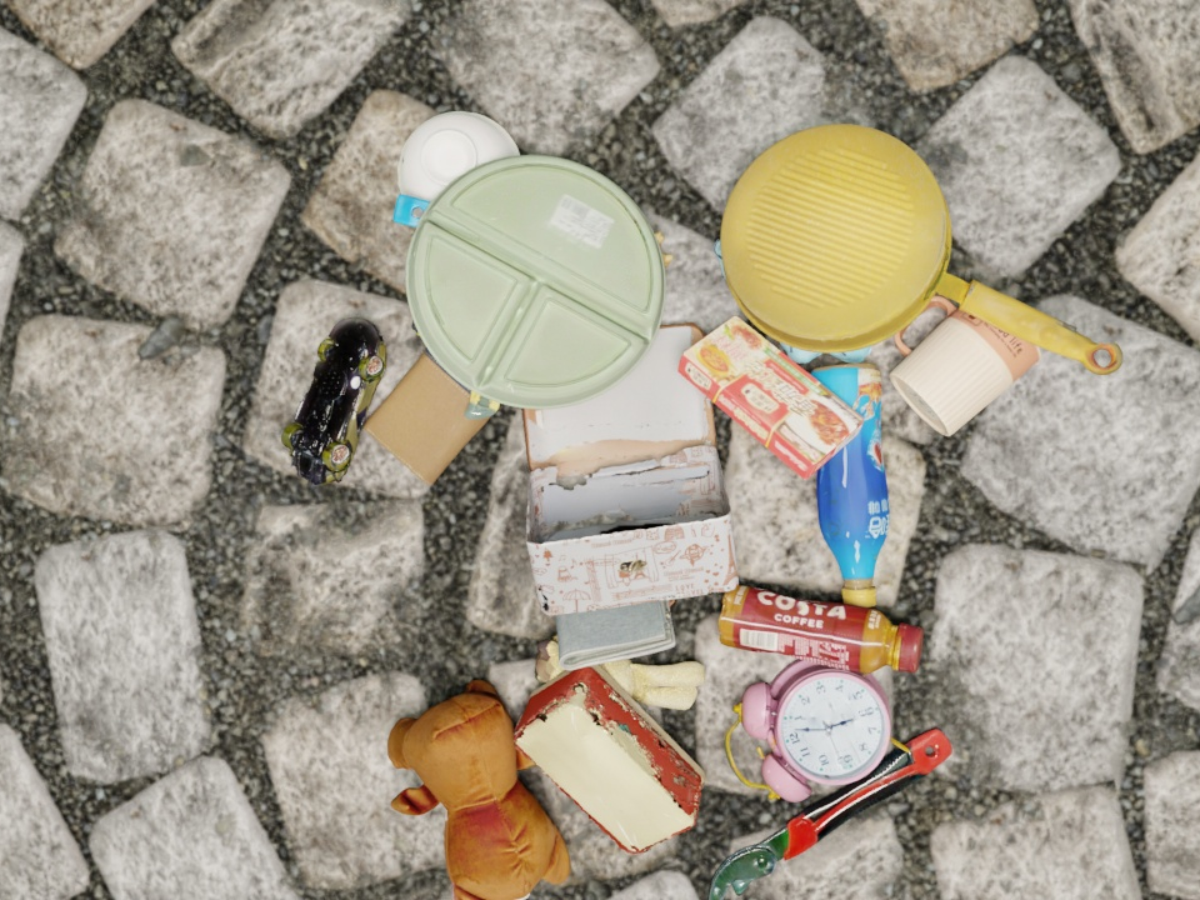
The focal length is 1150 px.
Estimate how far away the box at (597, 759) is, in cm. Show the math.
Edge pixels: (546, 682), (686, 831)
True size parallel to the image plane ~ 18.0 cm
Size in the image = sqrt((686 - 546)**2 + (831 - 682)**2) = 204 px
Distance = focal length * true size / size in the image = 1150 * 18.0 / 204 = 101.5 cm
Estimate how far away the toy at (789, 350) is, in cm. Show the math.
Edge pixels: (713, 250), (868, 358)
True size parallel to the image plane ~ 17.2 cm
Size in the image = sqrt((868 - 713)**2 + (358 - 250)**2) = 189 px
Distance = focal length * true size / size in the image = 1150 * 17.2 / 189 = 104.7 cm
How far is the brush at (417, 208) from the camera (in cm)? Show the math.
Edge pixels: (393, 211), (672, 255)
True size parallel to the image plane ~ 25.4 cm
Size in the image = sqrt((672 - 393)**2 + (255 - 211)**2) = 282 px
Distance = focal length * true size / size in the image = 1150 * 25.4 / 282 = 103.6 cm
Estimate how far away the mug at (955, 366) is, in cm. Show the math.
Edge pixels: (1020, 338), (932, 429)
True size parallel to the image plane ~ 11.4 cm
Size in the image = sqrt((1020 - 932)**2 + (429 - 338)**2) = 127 px
Distance = focal length * true size / size in the image = 1150 * 11.4 / 127 = 103.2 cm
